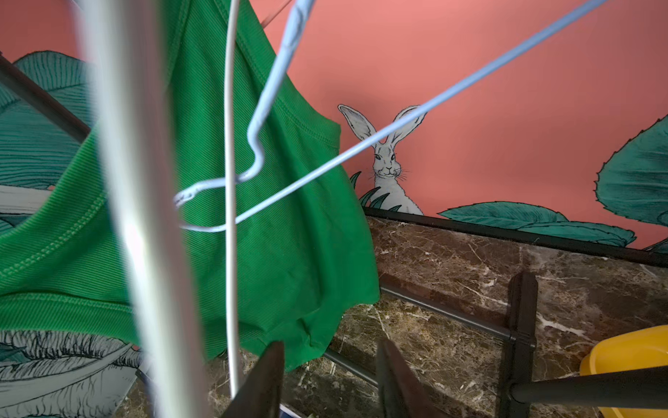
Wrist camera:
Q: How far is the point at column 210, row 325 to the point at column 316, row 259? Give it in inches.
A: 6.5 in
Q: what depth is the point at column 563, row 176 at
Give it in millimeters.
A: 435 mm
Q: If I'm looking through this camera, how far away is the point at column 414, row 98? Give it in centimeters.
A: 42.5 cm
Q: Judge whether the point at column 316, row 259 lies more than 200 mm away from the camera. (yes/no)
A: yes
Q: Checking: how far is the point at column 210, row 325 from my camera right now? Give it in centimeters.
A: 26.1 cm
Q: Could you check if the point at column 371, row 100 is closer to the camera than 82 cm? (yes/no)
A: yes
